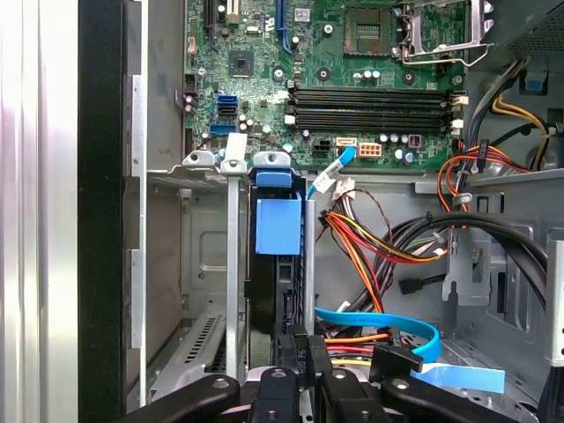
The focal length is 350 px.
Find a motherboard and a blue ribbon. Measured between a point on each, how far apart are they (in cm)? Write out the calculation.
Motherboard: pixel (308, 77), depth ~ 30.4 cm
Blue ribbon: pixel (429, 352), depth ~ 13.5 cm
Difference across the image ~ 17.8 cm
Depth difference = 30.4 - 13.5 = 16.9 cm
Straight-line distance = sqrt(difference across the image**2 + depth difference**2) = sqrt(17.8**2 + 16.9**2) = 24.5 cm
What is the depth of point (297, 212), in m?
0.166
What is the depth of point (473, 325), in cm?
29.4
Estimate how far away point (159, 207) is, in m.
0.250
